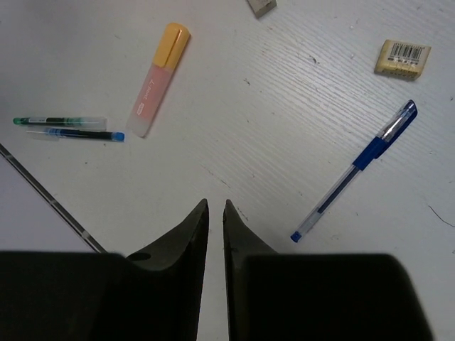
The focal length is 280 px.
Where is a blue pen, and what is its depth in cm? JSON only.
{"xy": [407, 114], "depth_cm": 21.8}
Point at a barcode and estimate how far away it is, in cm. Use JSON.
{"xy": [402, 51], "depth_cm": 21.1}
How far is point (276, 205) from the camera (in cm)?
26.1
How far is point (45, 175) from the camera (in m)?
0.352
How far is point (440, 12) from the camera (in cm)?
21.2
